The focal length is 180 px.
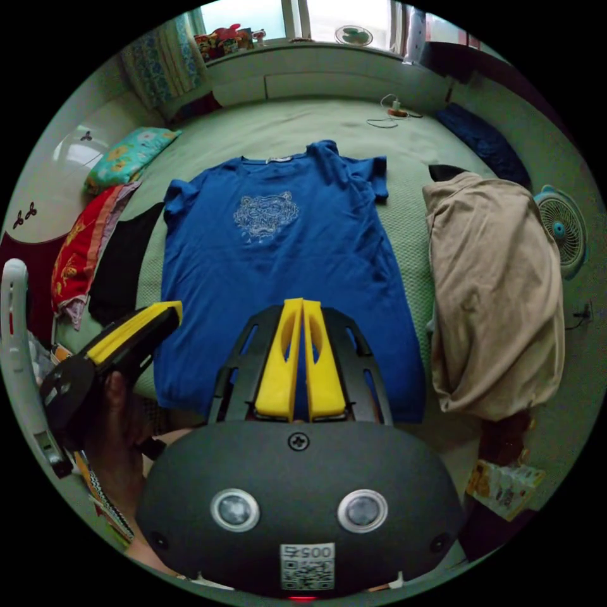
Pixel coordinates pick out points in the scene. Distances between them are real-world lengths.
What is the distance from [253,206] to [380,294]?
0.32 metres

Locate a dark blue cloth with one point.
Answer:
(483,142)

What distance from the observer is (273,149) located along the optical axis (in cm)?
41.9

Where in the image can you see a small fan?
[559, 231]

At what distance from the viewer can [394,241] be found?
0.30m

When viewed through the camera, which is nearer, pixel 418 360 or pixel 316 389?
pixel 316 389

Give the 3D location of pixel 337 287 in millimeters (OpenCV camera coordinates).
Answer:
(57, -31, 286)

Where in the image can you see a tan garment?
(493, 284)

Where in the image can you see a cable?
(392,110)

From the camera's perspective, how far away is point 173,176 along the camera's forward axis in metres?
0.45

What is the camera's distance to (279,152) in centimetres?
40.9

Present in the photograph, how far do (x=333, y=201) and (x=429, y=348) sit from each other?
0.33 metres

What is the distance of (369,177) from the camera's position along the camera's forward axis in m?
0.32

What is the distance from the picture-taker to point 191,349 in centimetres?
28.2

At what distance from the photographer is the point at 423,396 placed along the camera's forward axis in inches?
8.94

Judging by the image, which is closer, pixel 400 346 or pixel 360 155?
pixel 400 346

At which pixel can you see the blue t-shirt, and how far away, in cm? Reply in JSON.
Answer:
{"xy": [278, 253], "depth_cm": 31.1}

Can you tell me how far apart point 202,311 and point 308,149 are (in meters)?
0.48

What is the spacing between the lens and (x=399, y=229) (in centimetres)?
30.2

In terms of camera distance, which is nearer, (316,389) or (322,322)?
(316,389)

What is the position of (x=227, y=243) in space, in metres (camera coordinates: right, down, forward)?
(-0.151, -0.127, 0.325)

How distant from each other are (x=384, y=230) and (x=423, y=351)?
22.4 cm
